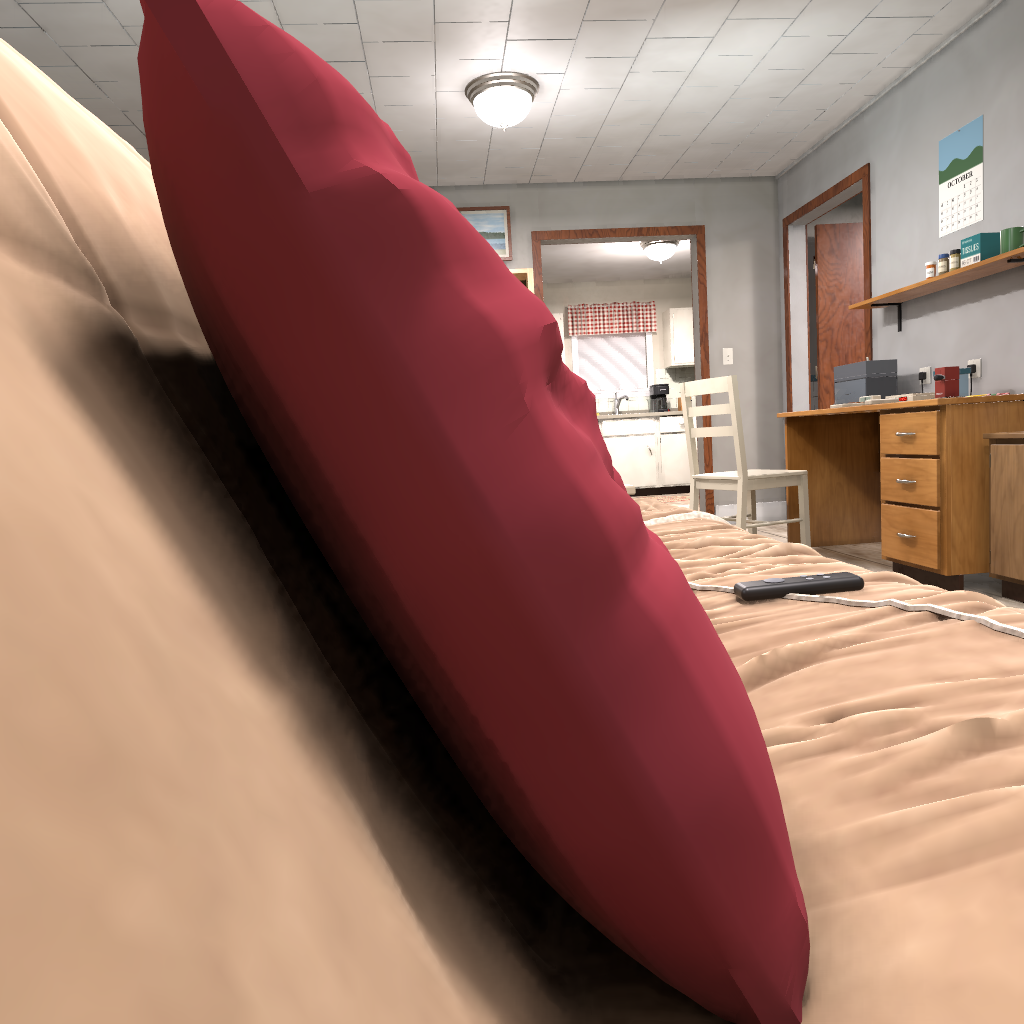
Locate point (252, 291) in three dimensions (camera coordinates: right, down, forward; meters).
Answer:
(-0.080, -0.068, 0.236)

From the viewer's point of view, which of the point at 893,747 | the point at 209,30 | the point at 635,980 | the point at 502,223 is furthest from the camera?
the point at 502,223

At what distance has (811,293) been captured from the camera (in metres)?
5.439

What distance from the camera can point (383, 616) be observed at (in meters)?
0.272

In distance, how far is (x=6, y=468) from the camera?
138 millimetres

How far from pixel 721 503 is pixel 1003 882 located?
5.363 meters

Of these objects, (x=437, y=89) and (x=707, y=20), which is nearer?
(x=707, y=20)

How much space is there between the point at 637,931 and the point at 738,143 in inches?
205.03

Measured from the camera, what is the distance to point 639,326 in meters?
8.663

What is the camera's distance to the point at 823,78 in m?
3.867

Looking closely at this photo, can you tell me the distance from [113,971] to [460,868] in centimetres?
21.9

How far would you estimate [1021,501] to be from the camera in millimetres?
2666

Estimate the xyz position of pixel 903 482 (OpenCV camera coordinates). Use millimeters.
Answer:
(1590, -120, 3094)

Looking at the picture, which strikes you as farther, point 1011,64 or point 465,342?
point 1011,64

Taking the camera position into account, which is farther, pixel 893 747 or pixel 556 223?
pixel 556 223

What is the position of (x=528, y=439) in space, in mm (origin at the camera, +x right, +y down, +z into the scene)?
(5, -24, 251)

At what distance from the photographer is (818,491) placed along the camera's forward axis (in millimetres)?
4264

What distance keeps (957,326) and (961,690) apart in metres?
3.729

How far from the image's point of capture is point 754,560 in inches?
39.82

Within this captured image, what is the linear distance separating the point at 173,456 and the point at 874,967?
314 mm

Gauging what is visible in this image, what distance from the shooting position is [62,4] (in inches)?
113.09

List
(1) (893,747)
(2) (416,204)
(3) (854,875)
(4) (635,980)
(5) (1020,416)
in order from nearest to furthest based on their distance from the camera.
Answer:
(2) (416,204), (4) (635,980), (3) (854,875), (1) (893,747), (5) (1020,416)

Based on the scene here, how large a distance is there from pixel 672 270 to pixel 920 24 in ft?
16.228
